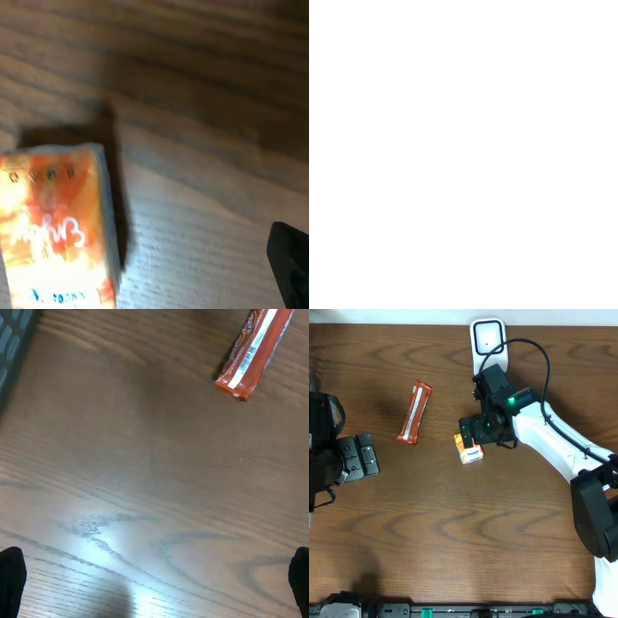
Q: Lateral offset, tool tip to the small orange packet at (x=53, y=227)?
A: 2.8 cm left.
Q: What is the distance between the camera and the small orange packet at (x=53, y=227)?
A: 11.7 cm.
